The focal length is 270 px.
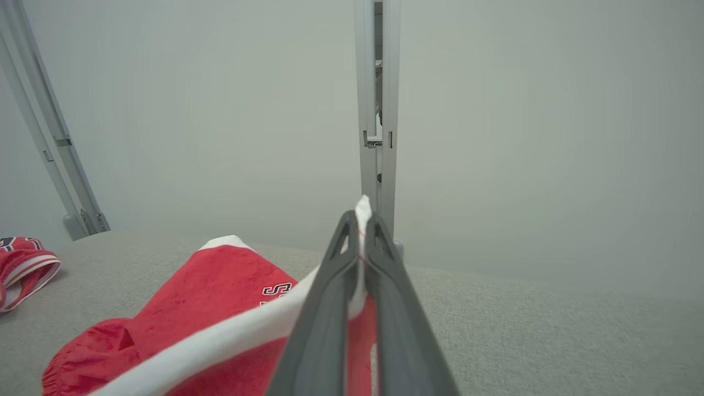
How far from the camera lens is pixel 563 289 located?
32.5 cm

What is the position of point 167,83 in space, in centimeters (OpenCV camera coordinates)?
(-47.0, -28.9, 68.4)

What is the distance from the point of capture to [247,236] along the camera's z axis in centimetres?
78.6

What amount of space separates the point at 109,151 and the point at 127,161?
76mm

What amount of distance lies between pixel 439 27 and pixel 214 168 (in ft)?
2.053

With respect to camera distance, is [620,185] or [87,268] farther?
[620,185]

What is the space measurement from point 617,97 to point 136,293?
2.506ft

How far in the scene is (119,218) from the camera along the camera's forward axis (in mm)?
936

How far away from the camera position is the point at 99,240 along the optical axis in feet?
1.546

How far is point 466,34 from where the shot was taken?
0.466 m

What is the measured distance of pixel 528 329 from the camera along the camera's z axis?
260 millimetres

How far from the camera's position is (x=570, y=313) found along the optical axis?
281mm

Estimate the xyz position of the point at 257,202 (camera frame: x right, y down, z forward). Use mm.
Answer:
(-252, 14, 733)

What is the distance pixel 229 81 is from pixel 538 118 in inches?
25.62

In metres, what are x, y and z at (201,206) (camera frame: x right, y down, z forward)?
(-0.444, 0.028, 0.800)

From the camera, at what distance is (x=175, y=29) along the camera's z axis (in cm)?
62.4

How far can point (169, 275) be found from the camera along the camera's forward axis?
35.3 cm

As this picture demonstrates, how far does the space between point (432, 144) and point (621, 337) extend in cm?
39.9

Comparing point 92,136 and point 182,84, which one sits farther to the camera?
point 92,136

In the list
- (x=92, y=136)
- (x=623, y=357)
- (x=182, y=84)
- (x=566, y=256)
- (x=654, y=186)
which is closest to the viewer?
(x=623, y=357)

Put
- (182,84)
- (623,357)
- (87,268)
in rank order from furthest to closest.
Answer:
(182,84)
(87,268)
(623,357)

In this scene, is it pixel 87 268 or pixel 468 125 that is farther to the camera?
pixel 468 125

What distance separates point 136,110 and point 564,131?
3.354ft
